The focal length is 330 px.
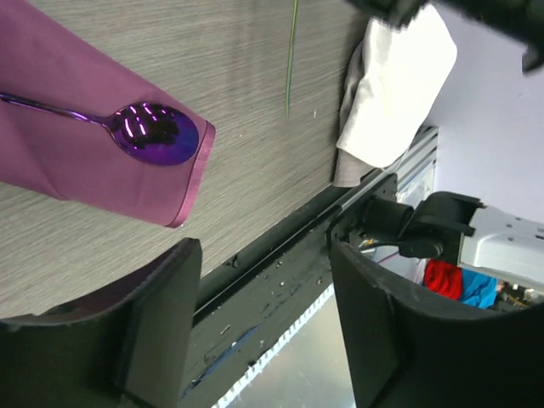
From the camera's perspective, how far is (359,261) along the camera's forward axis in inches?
4.45

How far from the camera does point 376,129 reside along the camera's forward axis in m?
0.417

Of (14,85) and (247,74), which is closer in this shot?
(14,85)

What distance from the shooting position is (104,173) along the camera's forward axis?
19.8 centimetres

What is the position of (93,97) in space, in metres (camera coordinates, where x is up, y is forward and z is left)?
(0.062, 0.190, 0.103)

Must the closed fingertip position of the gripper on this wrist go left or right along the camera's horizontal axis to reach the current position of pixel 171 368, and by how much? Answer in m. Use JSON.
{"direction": "left", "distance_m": 0.029}

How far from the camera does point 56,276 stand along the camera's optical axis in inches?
8.24

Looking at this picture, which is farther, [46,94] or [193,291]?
[46,94]

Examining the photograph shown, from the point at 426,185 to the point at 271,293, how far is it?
493 mm

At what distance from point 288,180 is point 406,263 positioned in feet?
1.588

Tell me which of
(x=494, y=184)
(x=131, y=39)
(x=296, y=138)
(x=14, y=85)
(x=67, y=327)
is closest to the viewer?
(x=67, y=327)

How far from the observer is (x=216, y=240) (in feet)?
0.998

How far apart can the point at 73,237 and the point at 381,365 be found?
0.659 feet

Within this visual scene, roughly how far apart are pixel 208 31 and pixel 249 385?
0.373m

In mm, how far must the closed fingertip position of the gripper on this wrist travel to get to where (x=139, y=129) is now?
112

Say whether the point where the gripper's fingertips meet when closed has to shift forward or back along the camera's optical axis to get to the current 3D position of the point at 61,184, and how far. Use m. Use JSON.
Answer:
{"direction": "forward", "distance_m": 0.034}

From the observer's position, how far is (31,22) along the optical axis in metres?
0.161

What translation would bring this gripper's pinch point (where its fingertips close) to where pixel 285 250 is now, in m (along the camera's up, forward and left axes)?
(-0.034, 0.243, -0.018)

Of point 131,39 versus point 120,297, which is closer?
point 120,297

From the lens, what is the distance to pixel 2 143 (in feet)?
0.515

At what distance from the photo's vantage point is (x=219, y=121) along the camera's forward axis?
0.904ft

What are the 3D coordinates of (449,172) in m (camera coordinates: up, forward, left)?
(0.071, 0.713, -0.379)

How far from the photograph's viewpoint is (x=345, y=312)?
0.411 ft

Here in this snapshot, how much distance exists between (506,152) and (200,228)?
0.617m

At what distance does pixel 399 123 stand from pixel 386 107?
0.151ft

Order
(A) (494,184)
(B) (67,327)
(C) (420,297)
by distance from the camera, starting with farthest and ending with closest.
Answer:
(A) (494,184), (C) (420,297), (B) (67,327)

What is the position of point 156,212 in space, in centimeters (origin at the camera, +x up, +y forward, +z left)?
(-0.4, 22.3, 7.8)
